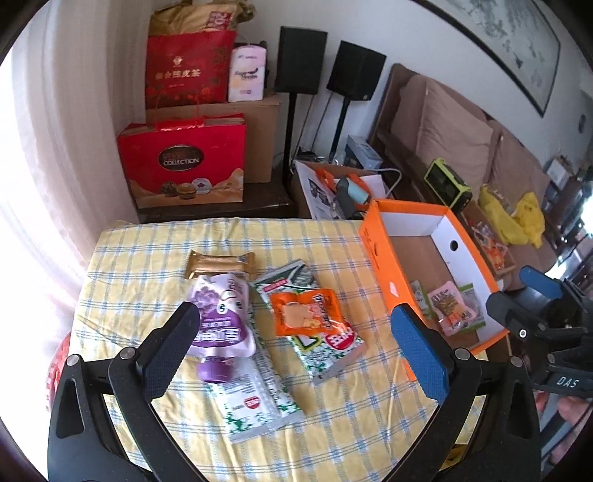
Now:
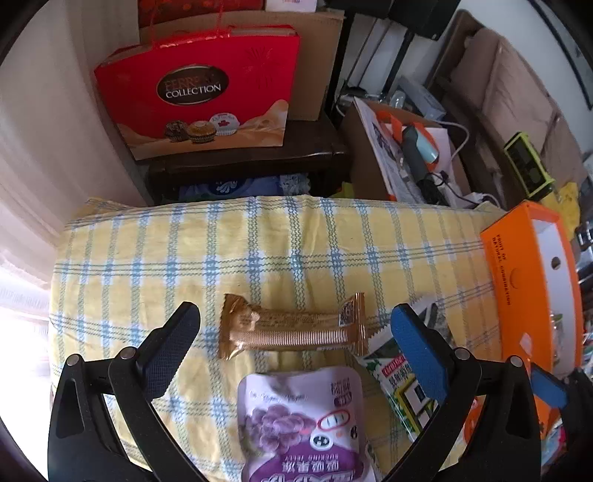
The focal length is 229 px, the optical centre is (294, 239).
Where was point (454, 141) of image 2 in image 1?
[387, 183]
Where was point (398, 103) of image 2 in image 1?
[337, 160]
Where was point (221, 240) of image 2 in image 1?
[193, 235]
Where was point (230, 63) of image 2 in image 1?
[204, 144]
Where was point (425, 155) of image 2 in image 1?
[355, 198]
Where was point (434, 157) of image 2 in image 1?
[364, 198]
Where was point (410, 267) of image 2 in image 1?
[291, 248]
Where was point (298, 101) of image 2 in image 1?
[254, 168]
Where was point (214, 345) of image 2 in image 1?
[184, 277]
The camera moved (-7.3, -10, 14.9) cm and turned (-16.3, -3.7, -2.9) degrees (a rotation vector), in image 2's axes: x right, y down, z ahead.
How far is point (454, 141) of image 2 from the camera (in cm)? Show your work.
Same point in image 1: (387, 183)
Lens distortion: too large to triangulate
Depth by eye ≈ 52.8 cm
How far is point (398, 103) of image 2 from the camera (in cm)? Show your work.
Same point in image 1: (337, 160)
Lens distortion: too large to triangulate
Depth by eye ≈ 55.6 cm
